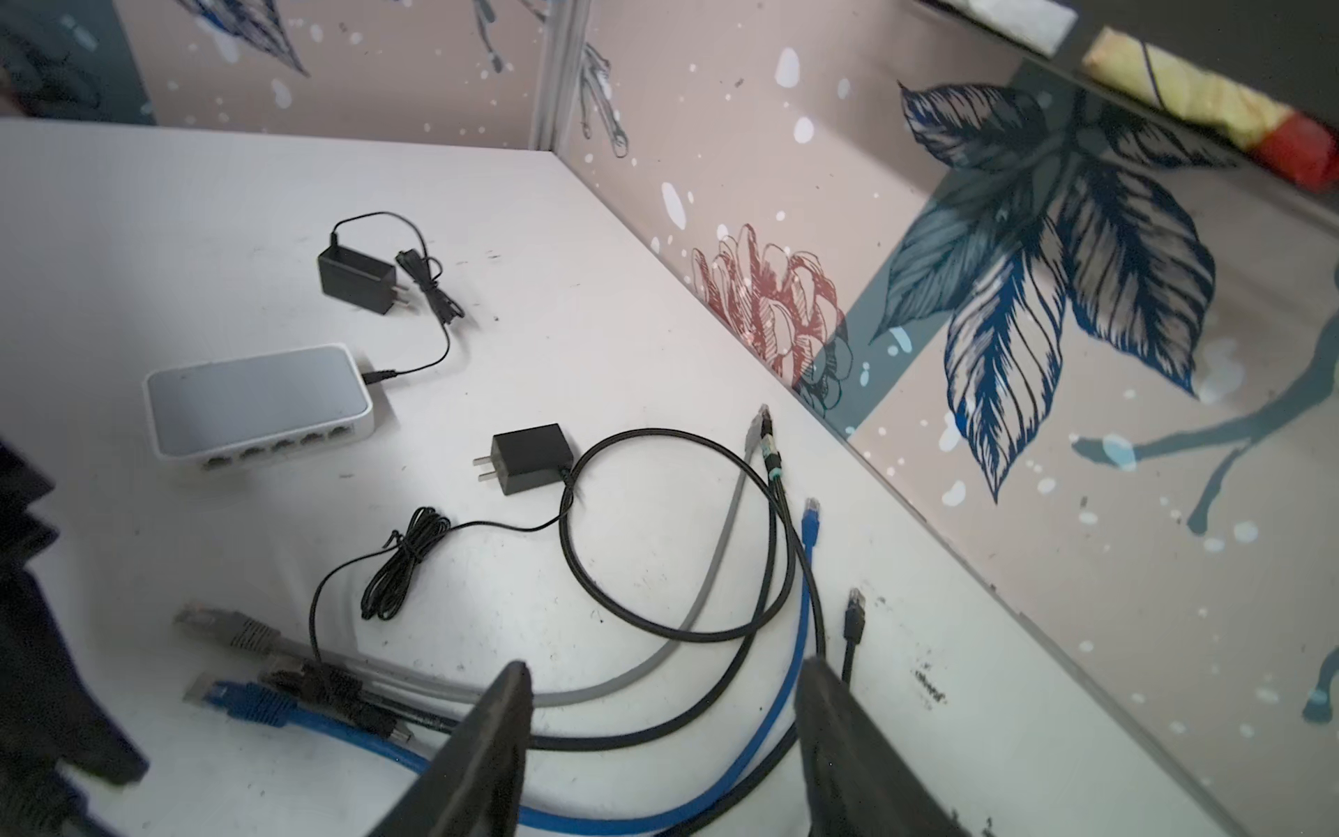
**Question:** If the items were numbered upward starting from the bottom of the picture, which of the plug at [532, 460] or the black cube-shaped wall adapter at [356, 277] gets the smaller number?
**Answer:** the plug

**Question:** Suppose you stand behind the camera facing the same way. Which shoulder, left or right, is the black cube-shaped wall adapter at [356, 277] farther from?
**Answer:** right

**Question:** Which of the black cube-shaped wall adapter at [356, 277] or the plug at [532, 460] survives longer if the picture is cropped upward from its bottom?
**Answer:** the black cube-shaped wall adapter

